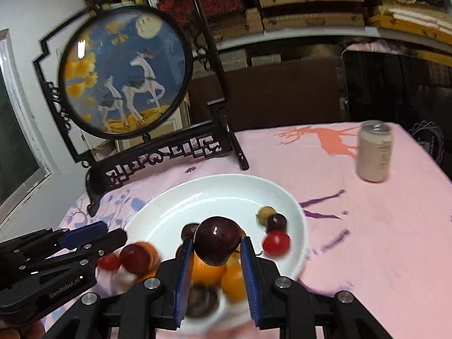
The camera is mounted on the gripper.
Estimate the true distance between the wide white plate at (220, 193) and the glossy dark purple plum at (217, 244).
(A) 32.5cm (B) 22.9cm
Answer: (B) 22.9cm
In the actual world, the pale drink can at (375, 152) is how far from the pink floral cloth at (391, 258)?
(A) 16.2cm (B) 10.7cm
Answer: (A) 16.2cm
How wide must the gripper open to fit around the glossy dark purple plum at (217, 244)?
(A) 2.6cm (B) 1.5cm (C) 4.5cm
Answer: (A) 2.6cm
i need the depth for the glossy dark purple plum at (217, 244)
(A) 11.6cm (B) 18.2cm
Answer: (A) 11.6cm
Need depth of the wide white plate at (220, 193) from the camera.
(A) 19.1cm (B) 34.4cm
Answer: (B) 34.4cm
